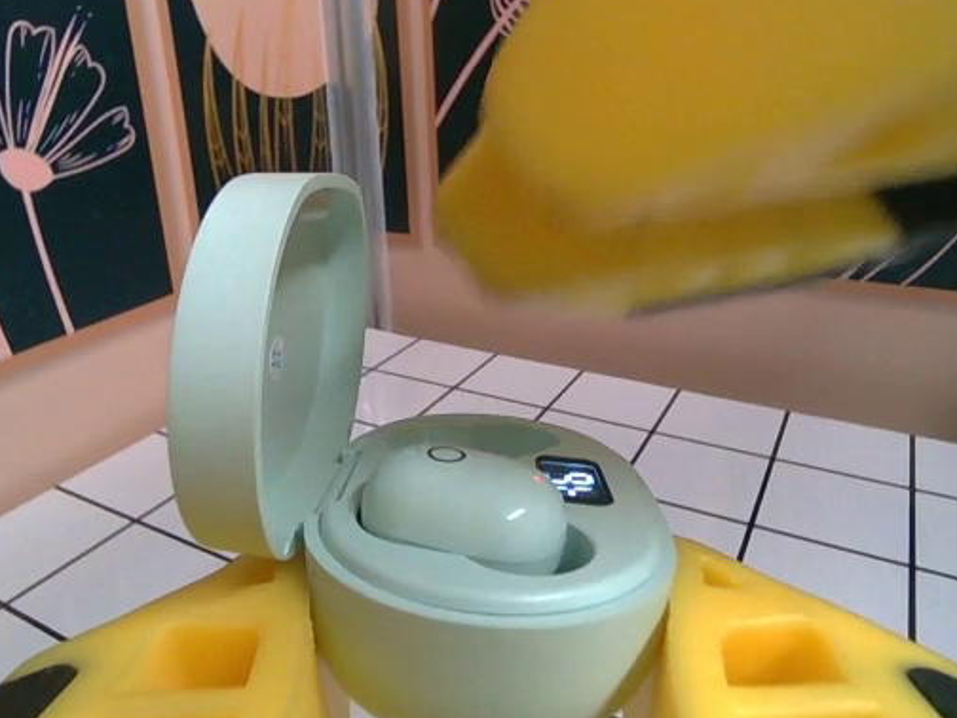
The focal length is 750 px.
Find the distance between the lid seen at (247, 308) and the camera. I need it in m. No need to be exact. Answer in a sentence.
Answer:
The distance between the lens and the lid seen at (247, 308) is 0.06 m.
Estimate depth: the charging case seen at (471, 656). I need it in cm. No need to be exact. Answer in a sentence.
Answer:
The estimated depth of the charging case seen at (471, 656) from the camera is 6 cm.
